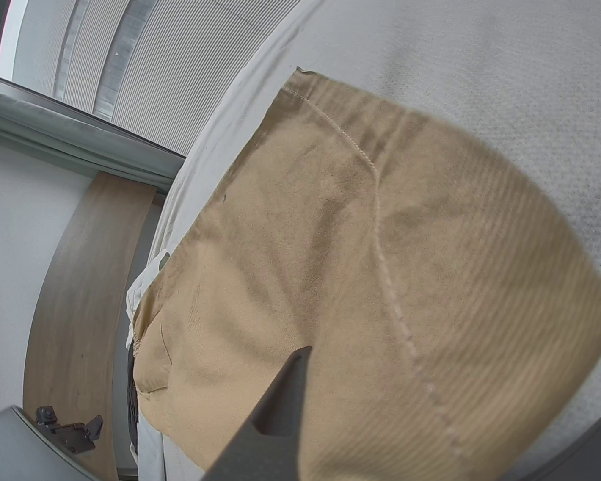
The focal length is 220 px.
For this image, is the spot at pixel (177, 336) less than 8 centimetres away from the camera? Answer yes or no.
No.
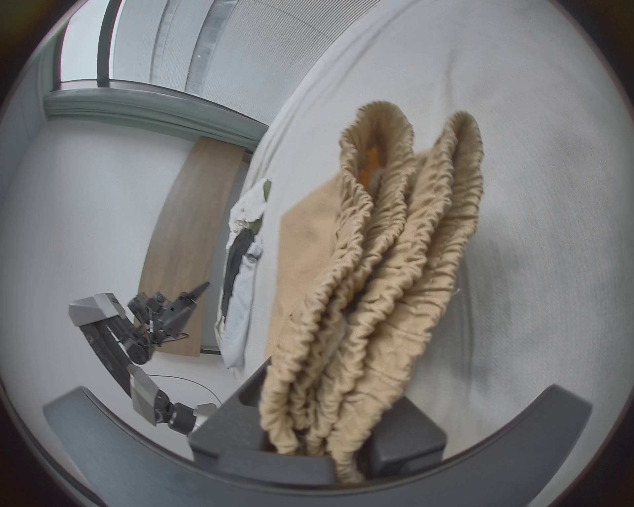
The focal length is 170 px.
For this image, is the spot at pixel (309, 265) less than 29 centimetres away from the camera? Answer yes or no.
Yes.
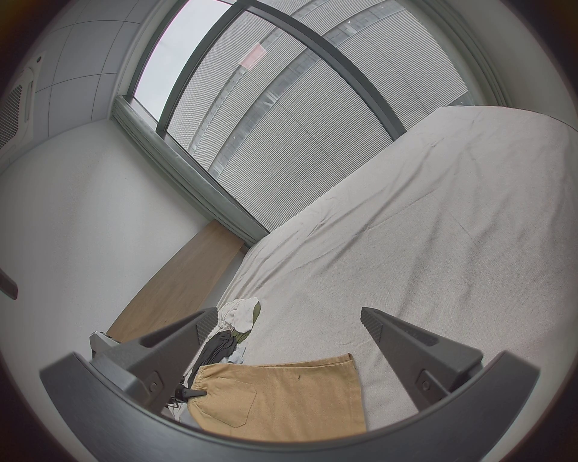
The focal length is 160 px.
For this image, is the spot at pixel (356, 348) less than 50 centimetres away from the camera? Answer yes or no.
Yes.
